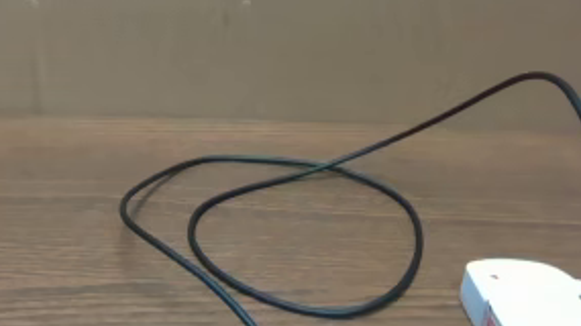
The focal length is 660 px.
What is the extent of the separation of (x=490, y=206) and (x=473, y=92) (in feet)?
0.523

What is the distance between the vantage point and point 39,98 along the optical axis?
608 millimetres

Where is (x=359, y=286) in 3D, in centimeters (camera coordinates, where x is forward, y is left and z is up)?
(41.7, -4.1, -7.5)

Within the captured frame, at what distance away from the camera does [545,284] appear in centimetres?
39.7

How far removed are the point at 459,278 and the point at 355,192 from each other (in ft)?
0.374

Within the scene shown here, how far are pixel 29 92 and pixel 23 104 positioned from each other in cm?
1.5

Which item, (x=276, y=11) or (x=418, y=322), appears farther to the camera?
(x=276, y=11)

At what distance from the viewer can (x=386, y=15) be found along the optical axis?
60.4 centimetres

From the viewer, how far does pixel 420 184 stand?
0.541 meters

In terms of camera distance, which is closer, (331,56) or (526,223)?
(526,223)

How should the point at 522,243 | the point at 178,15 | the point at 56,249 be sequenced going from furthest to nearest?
the point at 178,15 → the point at 522,243 → the point at 56,249

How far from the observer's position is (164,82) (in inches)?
24.14

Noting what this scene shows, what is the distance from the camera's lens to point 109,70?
1.976 feet

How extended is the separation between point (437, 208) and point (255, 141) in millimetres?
169

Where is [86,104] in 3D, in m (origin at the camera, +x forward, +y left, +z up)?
(0.615, 0.196, 0.056)

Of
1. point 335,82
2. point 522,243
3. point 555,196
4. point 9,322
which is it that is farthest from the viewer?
point 335,82

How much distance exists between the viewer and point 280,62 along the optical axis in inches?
24.18

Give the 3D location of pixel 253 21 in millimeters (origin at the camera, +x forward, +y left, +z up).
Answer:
(596, 35, 128)

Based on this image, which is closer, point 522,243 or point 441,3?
point 522,243

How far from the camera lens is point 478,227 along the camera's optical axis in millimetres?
492

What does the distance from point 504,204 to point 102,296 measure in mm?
308

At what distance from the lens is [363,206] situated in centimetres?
50.4

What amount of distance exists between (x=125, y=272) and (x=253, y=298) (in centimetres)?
8.2
